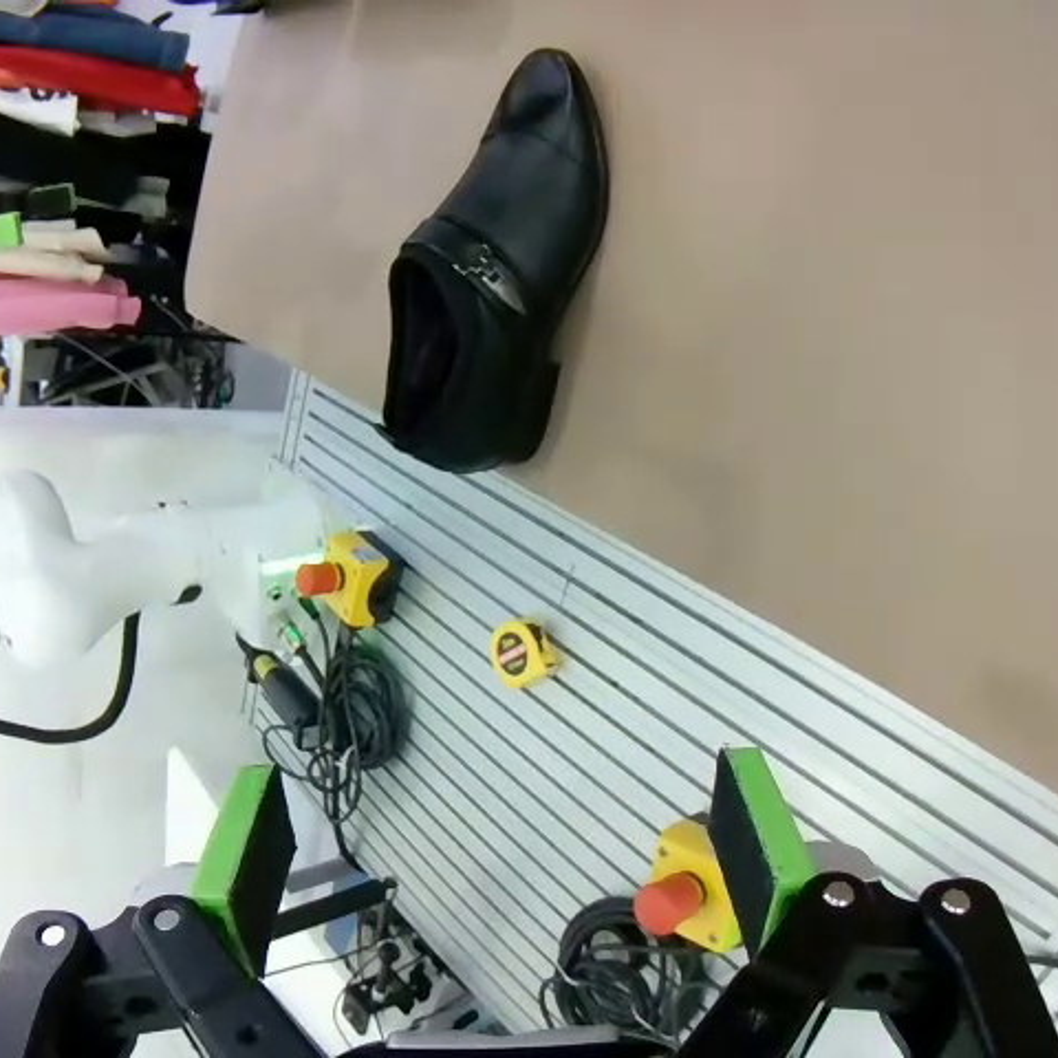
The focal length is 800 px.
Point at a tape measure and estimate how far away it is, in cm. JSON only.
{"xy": [523, 651], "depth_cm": 70.1}
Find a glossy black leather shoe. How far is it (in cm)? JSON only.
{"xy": [483, 281], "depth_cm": 43.3}
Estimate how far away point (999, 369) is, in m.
0.30
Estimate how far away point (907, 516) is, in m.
0.34
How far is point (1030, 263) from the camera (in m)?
0.28
